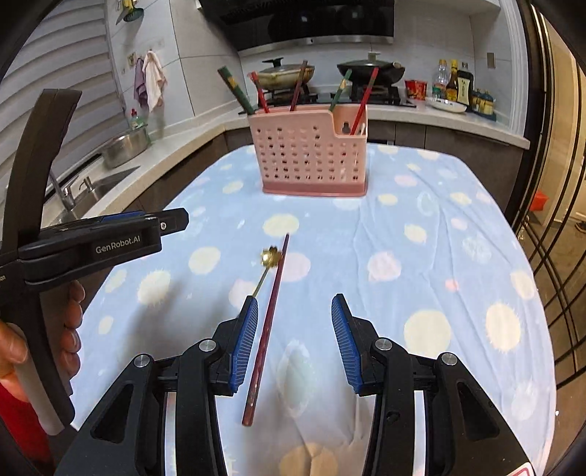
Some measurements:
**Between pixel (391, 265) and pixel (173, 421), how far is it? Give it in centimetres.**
Roughly 29.3 centimeters

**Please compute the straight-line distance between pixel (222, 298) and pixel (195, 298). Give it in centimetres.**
Roughly 3.7 centimeters

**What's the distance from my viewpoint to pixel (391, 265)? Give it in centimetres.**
Roughly 25.1 centimeters

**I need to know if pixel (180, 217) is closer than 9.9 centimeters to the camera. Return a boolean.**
False

